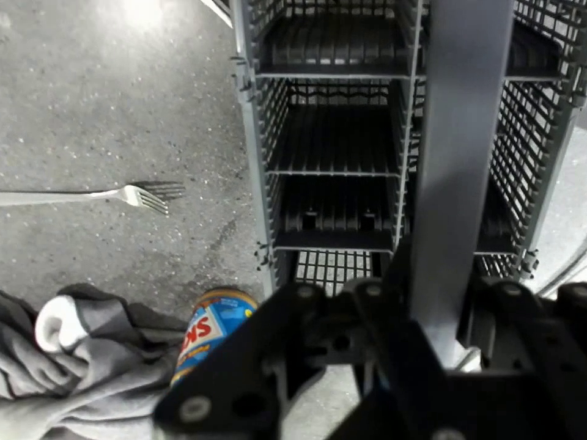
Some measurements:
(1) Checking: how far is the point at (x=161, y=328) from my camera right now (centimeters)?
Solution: Depth: 55.3 centimeters.
